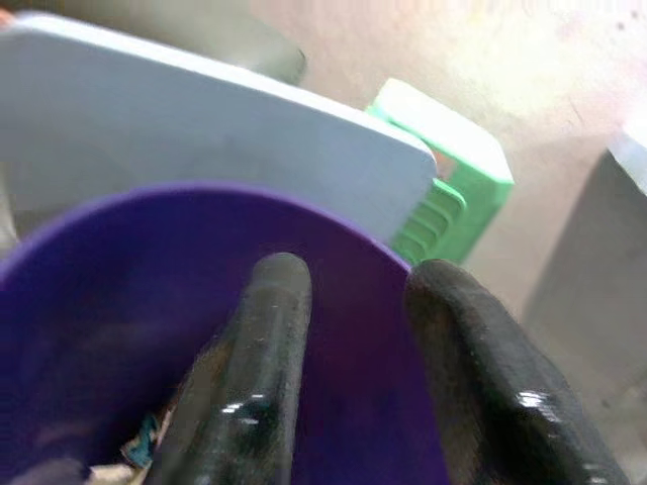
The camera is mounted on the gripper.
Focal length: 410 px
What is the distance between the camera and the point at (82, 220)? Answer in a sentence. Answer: As far as I can tell, the point at (82, 220) is 8.2 inches from the camera.
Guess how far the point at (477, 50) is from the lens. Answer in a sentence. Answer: The camera sees the point at (477, 50) at a depth of 33.4 inches.
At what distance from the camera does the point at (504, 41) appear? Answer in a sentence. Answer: From the viewpoint of this photo, the point at (504, 41) is 32.6 inches away.
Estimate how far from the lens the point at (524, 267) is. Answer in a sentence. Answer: In camera coordinates, the point at (524, 267) has a depth of 37.9 inches.
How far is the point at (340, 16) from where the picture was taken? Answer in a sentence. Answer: The distance between the lens and the point at (340, 16) is 36.4 inches.
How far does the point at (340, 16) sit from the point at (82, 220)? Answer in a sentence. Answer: The distance separating the point at (82, 220) and the point at (340, 16) is roughly 34.9 inches.
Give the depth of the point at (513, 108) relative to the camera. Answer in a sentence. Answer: As far as I can tell, the point at (513, 108) is 34.0 inches from the camera.
